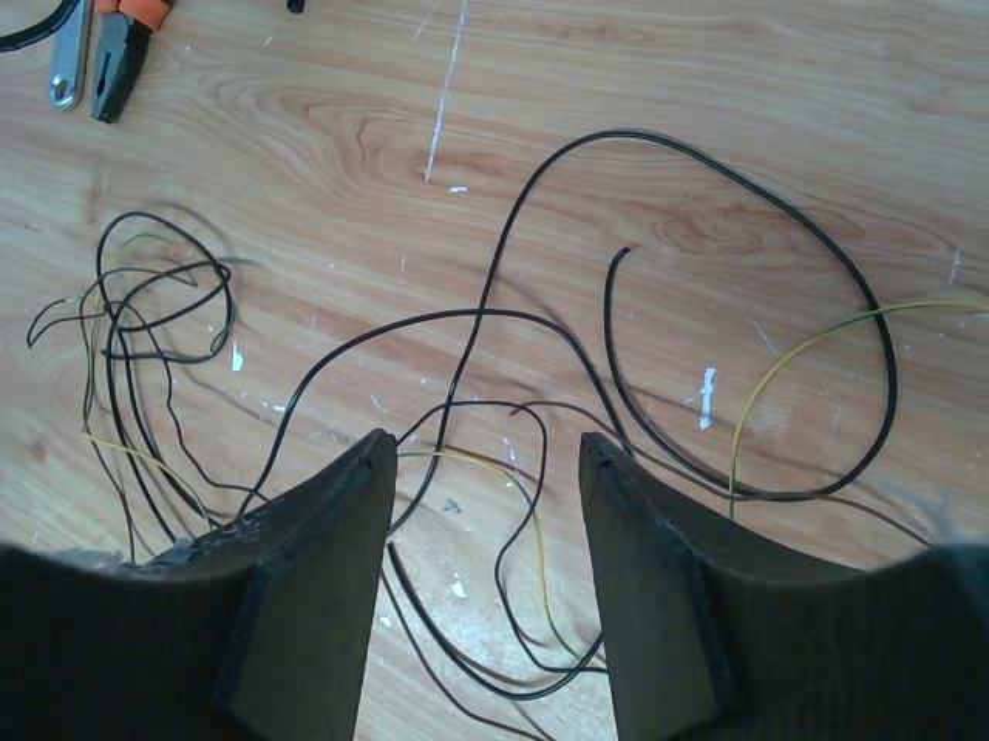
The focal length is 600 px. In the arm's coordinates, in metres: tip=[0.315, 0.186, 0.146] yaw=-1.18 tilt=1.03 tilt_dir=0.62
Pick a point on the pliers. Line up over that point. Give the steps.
Pliers: pixel (112, 91)
Going straight down, the gripper lands at: (578, 442)
Offset right in the image ≈ -0.294 m
Offset up in the image ≈ 0.221 m
Image right, in the arm's axes = (cos(yaw), sin(yaw)) = (cos(-1.18), sin(-1.18)) = (0.381, -0.925)
Image up, in the arm's axes = (-sin(yaw), cos(yaw)) = (0.925, 0.381)
Move = offset right × image right + offset up × image up = -0.294 × (0.381, -0.925) + 0.221 × (0.925, 0.381) = (0.092, 0.356) m
Target = tip + move = (0.315, 0.186) + (0.092, 0.356) = (0.407, 0.542) m
Distance to move = √(0.092² + 0.356²) = 0.368 m
Lined up already (within 0.02 m)? 0.368 ≥ 0.02, so no
